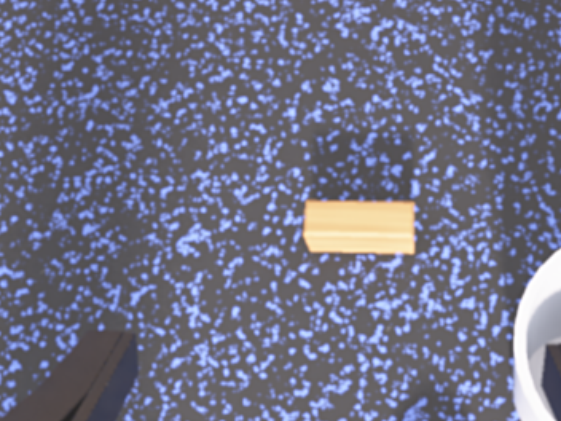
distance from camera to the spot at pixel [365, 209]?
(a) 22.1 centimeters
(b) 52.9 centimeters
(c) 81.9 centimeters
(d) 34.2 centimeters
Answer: (d)
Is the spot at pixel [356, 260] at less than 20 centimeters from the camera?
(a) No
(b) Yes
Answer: (a)
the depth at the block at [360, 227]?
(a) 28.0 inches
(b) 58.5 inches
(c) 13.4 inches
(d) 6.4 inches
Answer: (c)
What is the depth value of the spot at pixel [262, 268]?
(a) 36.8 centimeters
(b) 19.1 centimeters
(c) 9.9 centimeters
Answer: (a)
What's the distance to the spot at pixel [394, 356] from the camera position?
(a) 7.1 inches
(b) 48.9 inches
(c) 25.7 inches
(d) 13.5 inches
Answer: (d)
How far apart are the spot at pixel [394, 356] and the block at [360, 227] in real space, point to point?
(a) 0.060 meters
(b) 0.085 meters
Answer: (a)
